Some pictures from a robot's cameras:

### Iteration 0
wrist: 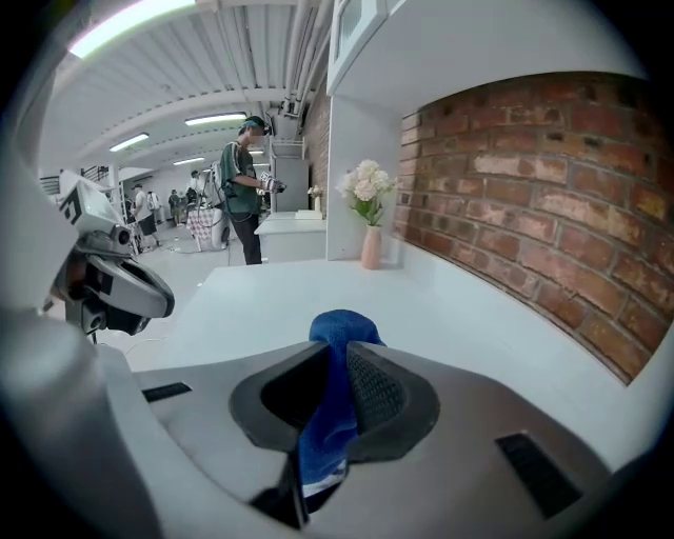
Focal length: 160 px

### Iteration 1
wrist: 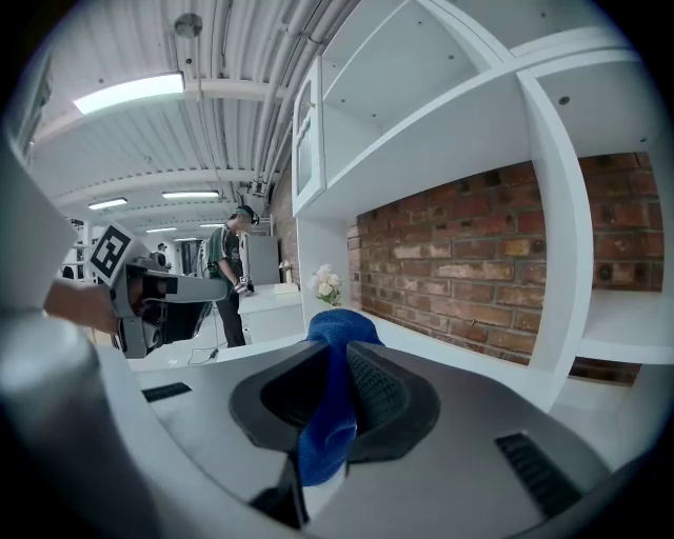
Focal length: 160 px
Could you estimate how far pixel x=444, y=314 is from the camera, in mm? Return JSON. {"result_mm": 437}
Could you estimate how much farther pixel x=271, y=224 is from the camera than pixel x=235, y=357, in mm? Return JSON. {"result_mm": 2708}
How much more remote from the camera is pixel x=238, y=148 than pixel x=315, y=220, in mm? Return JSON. {"result_mm": 1362}
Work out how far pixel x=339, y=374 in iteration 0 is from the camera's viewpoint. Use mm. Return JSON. {"result_mm": 101}
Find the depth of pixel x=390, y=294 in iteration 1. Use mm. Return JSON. {"result_mm": 640}
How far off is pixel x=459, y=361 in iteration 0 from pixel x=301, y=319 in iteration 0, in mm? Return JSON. {"result_mm": 269}
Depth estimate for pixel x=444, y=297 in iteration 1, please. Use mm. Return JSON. {"result_mm": 438}
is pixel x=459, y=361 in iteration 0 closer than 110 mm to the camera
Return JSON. {"result": false}
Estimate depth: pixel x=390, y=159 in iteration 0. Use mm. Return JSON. {"result_mm": 441}
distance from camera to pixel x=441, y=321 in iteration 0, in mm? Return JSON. {"result_mm": 275}
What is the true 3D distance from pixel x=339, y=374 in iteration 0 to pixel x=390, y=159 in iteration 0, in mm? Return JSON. {"result_mm": 560}
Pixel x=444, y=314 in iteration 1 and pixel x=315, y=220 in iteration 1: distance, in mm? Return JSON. {"result_mm": 604}
